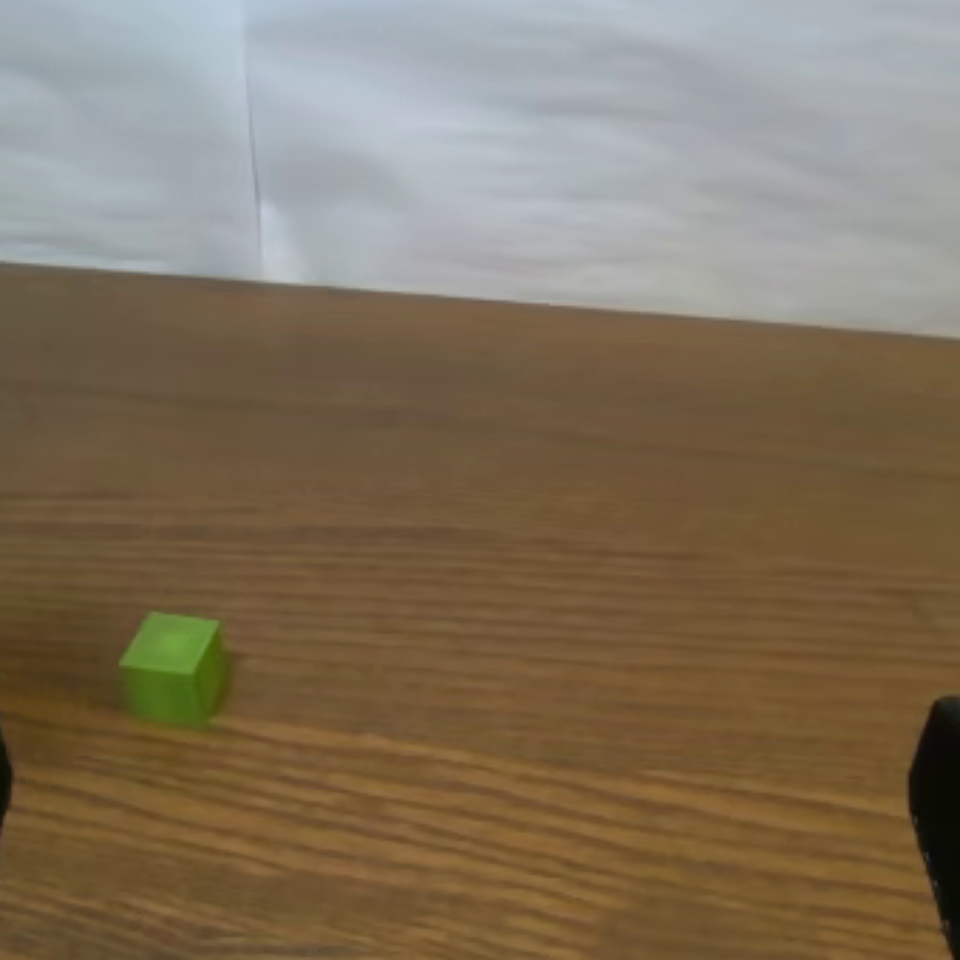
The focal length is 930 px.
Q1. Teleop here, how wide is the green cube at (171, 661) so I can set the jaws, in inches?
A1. around 1.4 inches

